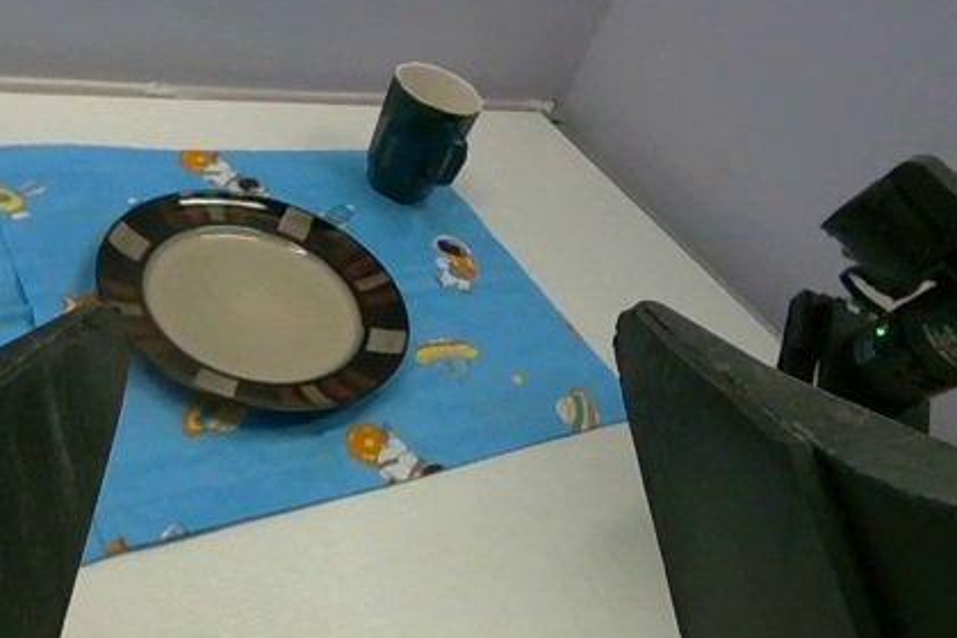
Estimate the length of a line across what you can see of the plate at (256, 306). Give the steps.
Actual span ≈ 21.9 cm
Opposite edges: (99, 258), (407, 340)
Apparent span = √((407 − 99)² + (340 − 258)²) = 319 px
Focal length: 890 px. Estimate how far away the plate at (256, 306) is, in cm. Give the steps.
Distance = focal length × actual span / apparent span = 890 × 21.9 / 319 = 61.1 cm
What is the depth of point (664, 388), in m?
0.13
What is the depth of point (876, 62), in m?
0.86
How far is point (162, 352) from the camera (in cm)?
55.1
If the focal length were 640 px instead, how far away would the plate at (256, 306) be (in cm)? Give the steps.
Distance = focal length × actual span / apparent span = 640 × 21.9 / 319 = 43.9 cm
